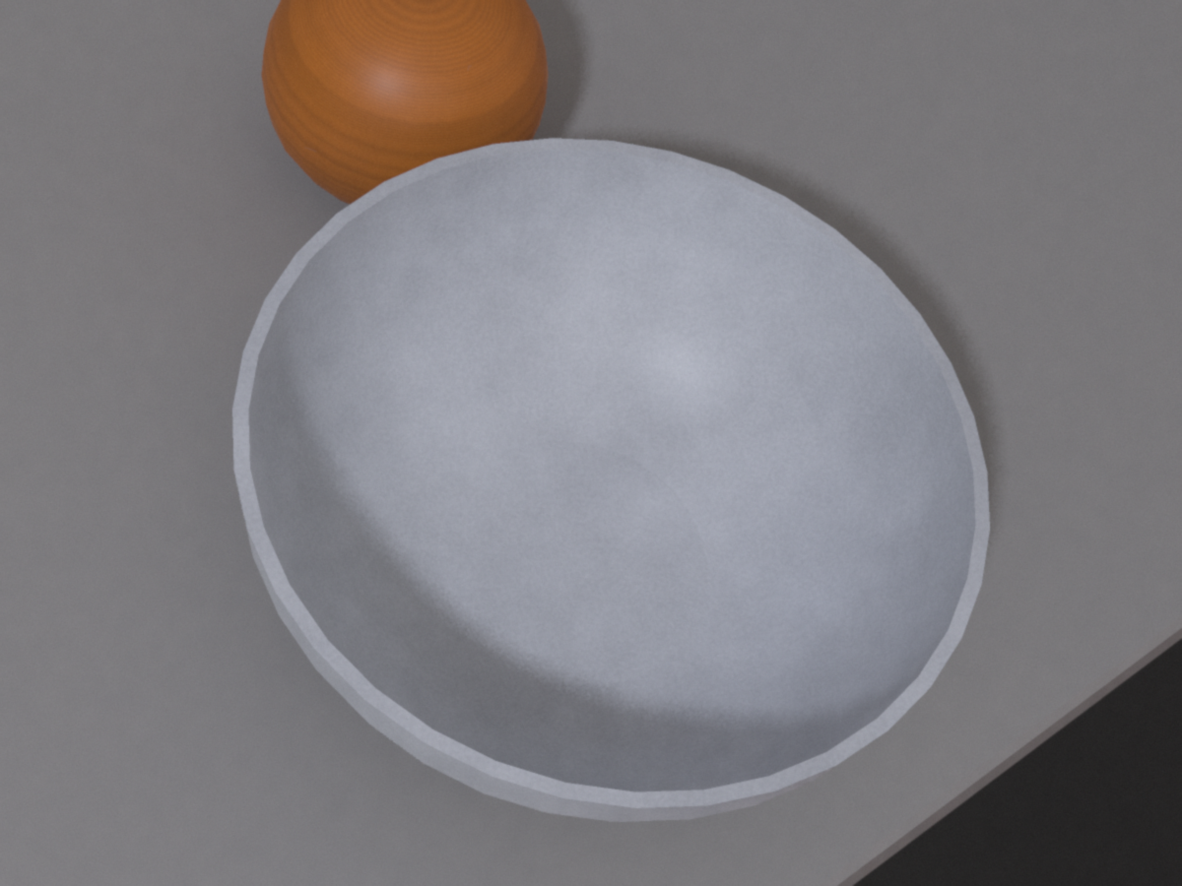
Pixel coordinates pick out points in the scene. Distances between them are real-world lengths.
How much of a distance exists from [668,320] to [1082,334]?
11.6 centimetres

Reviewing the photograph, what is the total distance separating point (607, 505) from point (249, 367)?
0.10m

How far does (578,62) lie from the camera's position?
0.52 metres

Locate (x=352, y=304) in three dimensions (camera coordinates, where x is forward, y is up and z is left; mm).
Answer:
(424, 29, 50)

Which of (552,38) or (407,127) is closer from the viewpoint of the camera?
(407,127)

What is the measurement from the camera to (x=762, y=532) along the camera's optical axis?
0.45 m

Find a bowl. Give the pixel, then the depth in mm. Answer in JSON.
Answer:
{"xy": [608, 479], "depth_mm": 448}

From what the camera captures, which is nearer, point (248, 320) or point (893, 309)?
point (893, 309)

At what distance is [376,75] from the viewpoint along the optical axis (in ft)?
1.41

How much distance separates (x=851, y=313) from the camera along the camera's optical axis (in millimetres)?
436

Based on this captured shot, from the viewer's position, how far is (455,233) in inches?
17.11

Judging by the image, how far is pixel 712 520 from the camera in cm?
44.7

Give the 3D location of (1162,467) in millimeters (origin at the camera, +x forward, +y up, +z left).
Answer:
(486, -6, -139)

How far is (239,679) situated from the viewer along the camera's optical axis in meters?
0.41

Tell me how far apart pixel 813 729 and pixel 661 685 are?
3.8 centimetres

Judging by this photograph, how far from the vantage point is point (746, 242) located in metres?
0.44

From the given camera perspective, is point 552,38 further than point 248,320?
Yes

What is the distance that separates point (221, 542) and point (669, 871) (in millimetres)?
117
